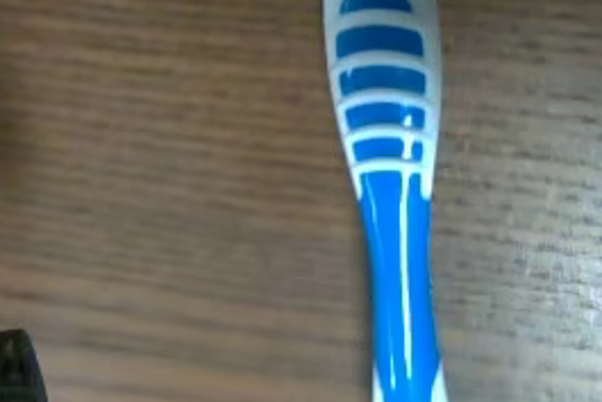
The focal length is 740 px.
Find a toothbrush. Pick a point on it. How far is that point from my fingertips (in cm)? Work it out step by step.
Where the fingertips would meet: at (391, 372), depth: about 9.5 cm
Toothbrush: at (382, 21), depth: about 7.9 cm
Forward = object depth - fingertip depth = 7.9 - 9.5 = -1.6 cm
Right of the fingertips: about -0.1 cm
Down from the fingertips: about -4.3 cm
Total distance = sqrt(forward^2 + right^2 + down^2) = sqrt((-1.6)^2 + (-0.1)^2 + (-4.3)^2) = 4.6 cm
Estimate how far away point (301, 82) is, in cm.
9.9
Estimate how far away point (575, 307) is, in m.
0.112
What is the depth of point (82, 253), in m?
0.117
